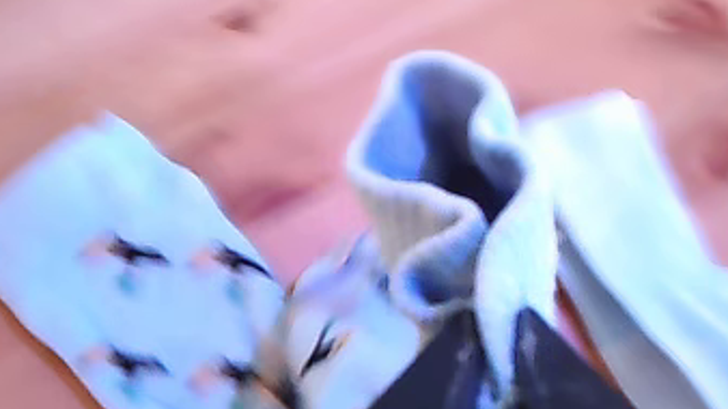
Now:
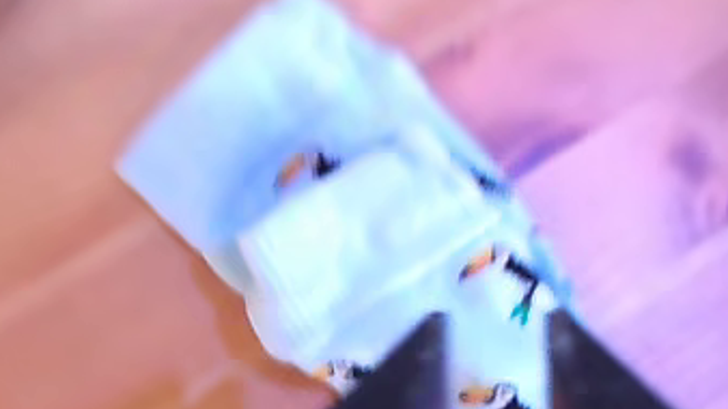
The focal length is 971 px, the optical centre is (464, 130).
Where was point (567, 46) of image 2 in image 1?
[303, 133]
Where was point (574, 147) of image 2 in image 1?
[298, 199]
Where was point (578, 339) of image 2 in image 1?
on the gripper
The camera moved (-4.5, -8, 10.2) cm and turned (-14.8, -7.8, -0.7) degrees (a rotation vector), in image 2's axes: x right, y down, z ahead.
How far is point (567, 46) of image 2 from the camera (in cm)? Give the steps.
In image 1: (303, 133)
Lens distortion: small
Corrected for the turn = (303, 133) rotated by (14.8, 7.8, 0.7) degrees = (436, -123)
Shift in y = -123 - 46 = -169 px
Pixels from centre = -123 - 130 = -253 px
Depth = (focal length * move down - pixels from centre * move ahead) / shift = (971 * (-8) - (-253) * 10.2) / (-169) = (-7768 - (-2580.6)) / (-169) = -5187.4 / (-169) = 30.7 cm
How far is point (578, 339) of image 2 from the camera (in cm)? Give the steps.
In image 1: it moves with the camera, so can't triangulate
Depth ~ 12.1 cm
